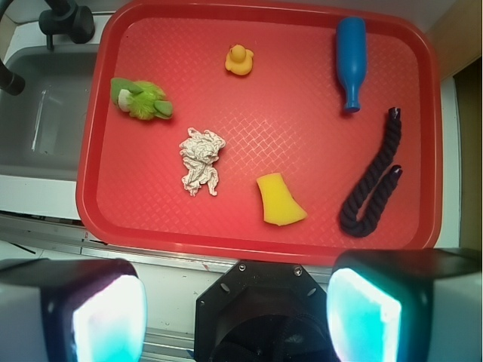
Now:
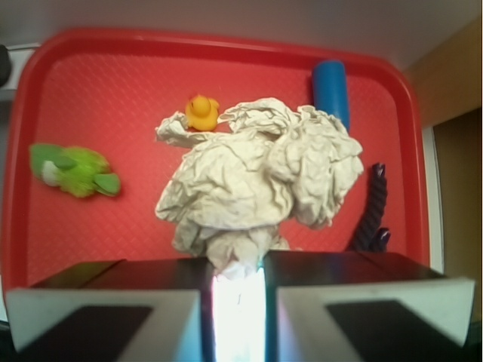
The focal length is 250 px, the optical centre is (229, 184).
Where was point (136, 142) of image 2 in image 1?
[187, 84]
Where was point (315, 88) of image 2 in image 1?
[337, 42]
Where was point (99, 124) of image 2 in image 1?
[160, 69]
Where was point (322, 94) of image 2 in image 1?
[342, 46]
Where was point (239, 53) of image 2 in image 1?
[273, 14]
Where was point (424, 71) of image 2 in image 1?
[442, 29]
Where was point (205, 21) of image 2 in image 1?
out of view
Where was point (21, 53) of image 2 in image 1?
[102, 17]
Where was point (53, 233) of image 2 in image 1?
[122, 148]
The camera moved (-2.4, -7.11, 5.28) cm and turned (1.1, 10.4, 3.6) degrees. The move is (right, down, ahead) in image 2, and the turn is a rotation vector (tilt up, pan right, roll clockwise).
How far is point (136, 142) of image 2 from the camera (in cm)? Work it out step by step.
Same point in image 1: (187, 84)
Lens distortion: small
Corrected for the turn = (187, 84) rotated by (-1.1, -10.4, -3.6) degrees = (132, 89)
Parallax in y = 89 − 142 = -53 px
Pixels from centre = 89 − 184 = -95 px
Depth = (focal length × move down − pixels from centre × move ahead) ÷ parallax = (250 × (-7.11) − (-95) × 5.28) ÷ (-53) = (-1777.5 − (-501.6)) ÷ (-53) = -1275.9 ÷ (-53) = 24.1 cm
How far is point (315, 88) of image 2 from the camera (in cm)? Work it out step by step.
Same point in image 1: (337, 42)
Lens distortion: too large to triangulate
Depth by eye ≈ 25.0 cm
